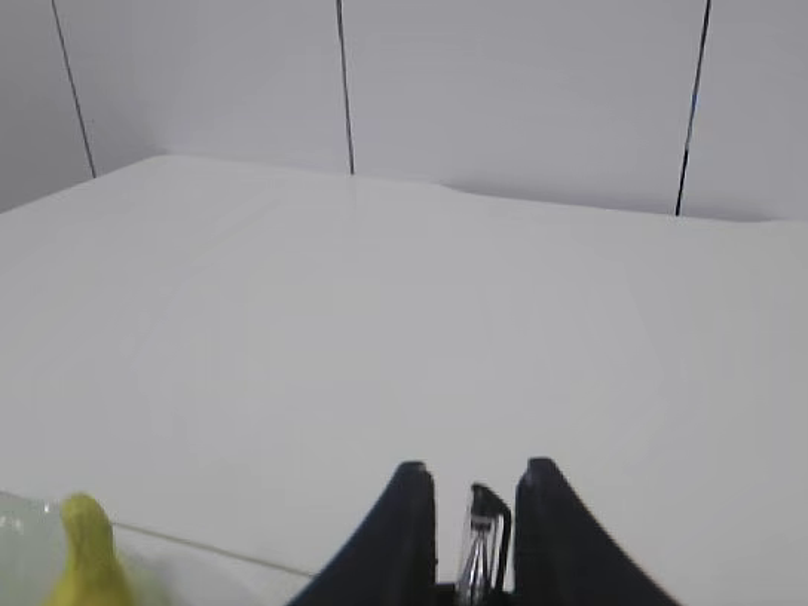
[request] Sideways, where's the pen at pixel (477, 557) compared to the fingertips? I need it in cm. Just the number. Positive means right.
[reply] 0.3
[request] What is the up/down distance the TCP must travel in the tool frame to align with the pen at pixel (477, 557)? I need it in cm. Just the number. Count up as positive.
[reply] -7.6
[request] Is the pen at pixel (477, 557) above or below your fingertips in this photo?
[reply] below
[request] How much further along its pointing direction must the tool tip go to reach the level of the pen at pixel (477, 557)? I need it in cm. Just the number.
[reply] 6.7
